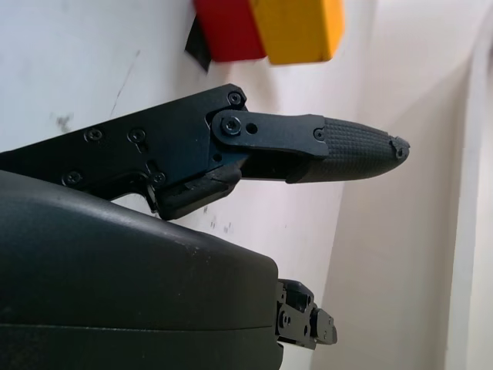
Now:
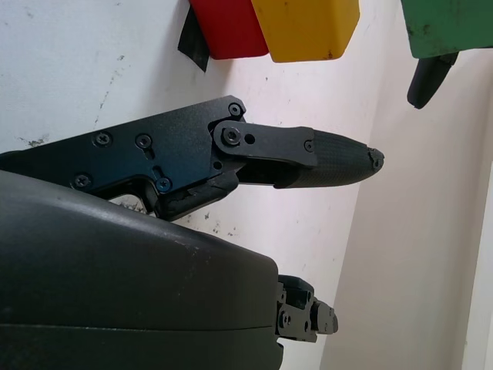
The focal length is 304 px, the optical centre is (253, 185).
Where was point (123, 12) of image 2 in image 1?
[139, 14]
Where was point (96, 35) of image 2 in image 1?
[116, 32]
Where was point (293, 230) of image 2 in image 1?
[283, 233]
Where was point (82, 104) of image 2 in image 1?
[100, 94]
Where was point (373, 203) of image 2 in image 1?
[356, 212]
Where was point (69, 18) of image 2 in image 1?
[94, 14]
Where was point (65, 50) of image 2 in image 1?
[89, 43]
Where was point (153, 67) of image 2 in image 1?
[163, 66]
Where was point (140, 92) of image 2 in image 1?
[151, 88]
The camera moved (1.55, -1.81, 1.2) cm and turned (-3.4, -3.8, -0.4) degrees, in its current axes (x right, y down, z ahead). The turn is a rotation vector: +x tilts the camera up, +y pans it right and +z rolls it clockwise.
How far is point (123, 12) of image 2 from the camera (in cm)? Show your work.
Match in image 1: (139, 14)
Lens distortion: small
Without the rotation = (139, 14) rotated by (3.4, 3.8, 0.4) degrees = (159, -7)
Parallax in x = 159 - 123 = 36 px
Pixels from centre = 159 - 253 = -94 px
Depth = (focal length * move right - pixels from centre * move ahead) / parallax = (304 * 1.55 - (-94) * 1.2) / 36 = (471.2 - (-112.8)) / 36 = 584 / 36 = 16.2 cm
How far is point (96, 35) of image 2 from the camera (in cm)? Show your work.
Match in image 1: (116, 32)
Lens distortion: small
Without the rotation = (116, 32) rotated by (3.4, 3.8, 0.4) degrees = (137, 12)
Parallax in x = 137 - 96 = 41 px
Pixels from centre = 137 - 253 = -116 px
Depth = (focal length * move right - pixels from centre * move ahead) / parallax = (304 * 1.55 - (-116) * 1.2) / 41 = (471.2 - (-139.2)) / 41 = 610.4 / 41 = 14.9 cm
